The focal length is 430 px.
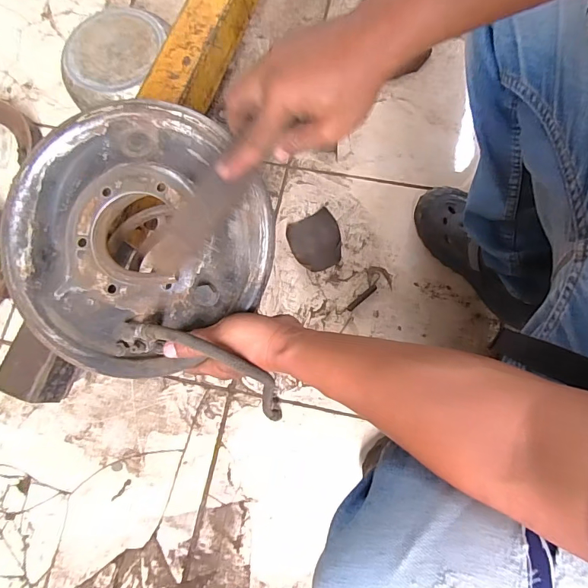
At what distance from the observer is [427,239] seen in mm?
682

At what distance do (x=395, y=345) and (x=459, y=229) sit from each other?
369 millimetres

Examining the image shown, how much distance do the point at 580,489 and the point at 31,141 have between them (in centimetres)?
94.4

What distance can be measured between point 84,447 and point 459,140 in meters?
0.811

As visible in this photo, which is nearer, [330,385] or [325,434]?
[330,385]

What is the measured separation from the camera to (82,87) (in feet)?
2.298

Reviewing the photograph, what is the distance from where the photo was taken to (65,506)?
0.675 metres

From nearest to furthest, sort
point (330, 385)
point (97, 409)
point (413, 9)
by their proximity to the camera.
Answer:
point (413, 9), point (330, 385), point (97, 409)

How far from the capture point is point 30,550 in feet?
2.194

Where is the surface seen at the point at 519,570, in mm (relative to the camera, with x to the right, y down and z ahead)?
(127, 155, 233)

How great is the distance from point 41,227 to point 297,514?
0.511 meters

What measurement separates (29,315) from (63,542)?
41.4cm

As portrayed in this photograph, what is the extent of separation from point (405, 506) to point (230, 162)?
0.905ft

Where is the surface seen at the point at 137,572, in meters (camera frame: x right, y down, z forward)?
(-0.224, 0.404, 0.648)

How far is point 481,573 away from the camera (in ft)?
0.771

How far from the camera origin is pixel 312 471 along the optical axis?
0.655 m

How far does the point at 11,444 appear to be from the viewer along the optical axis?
2.334 ft

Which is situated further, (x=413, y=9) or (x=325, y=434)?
(x=325, y=434)

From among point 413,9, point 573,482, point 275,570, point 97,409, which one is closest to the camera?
point 573,482

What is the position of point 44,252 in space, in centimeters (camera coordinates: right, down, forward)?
(-25.7, -4.3, 46.5)

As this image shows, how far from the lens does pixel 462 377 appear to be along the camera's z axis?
0.281 meters

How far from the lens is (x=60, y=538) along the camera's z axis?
2.180 feet

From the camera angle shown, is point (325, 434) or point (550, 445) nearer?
point (550, 445)
